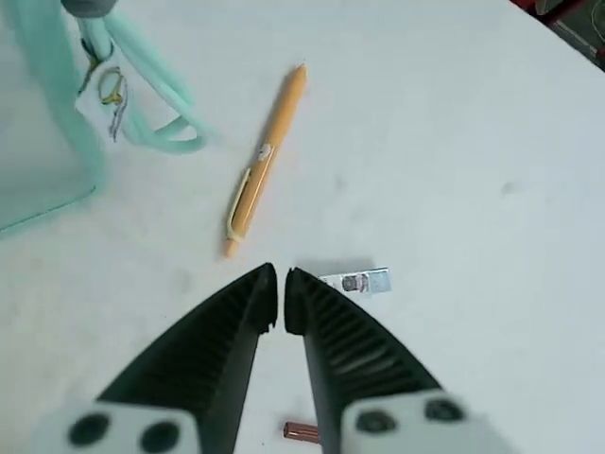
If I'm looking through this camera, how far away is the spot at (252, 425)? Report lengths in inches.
9.9 inches
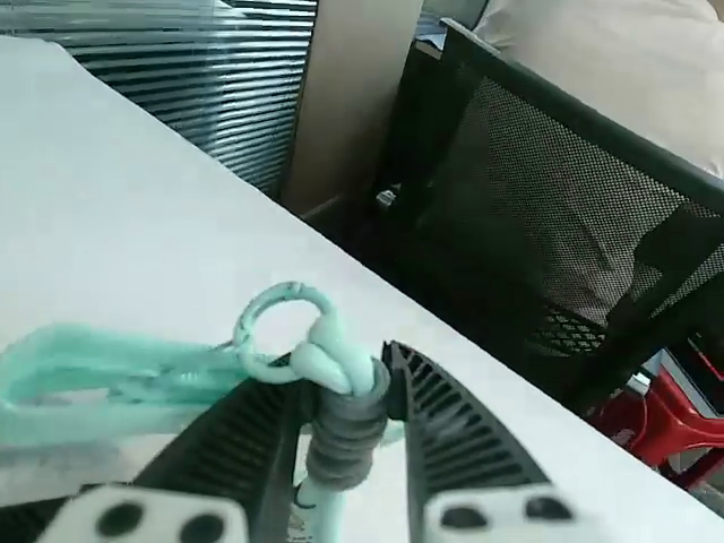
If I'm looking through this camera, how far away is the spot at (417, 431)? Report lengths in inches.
3.8 inches
